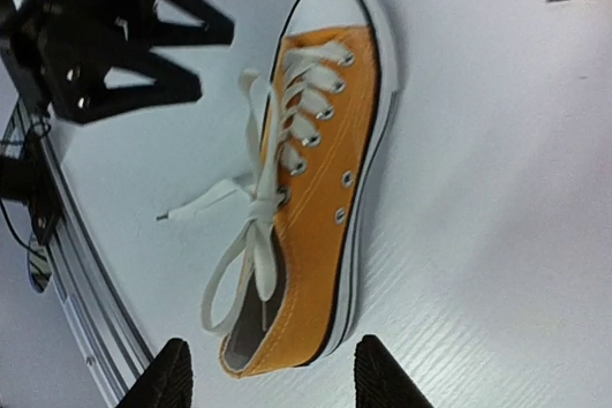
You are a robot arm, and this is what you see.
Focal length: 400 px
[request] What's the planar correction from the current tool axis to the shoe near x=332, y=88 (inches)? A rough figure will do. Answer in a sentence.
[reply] In the gripper frame, pointing the fingers straight at the shoe near x=332, y=88 calls for a shift of 1 in right and 1 in up.
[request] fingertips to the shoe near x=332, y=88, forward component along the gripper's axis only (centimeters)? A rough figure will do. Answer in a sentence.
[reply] Ignoring sideways offset, the shoe near x=332, y=88 is ahead of the fingertips along the gripper's pointing direction by 14 cm.
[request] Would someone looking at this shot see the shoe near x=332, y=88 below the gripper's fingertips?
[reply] No.
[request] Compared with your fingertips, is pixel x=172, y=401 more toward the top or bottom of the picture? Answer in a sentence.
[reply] Pixel x=172, y=401 is closer to the bottom edge than the fingertips.
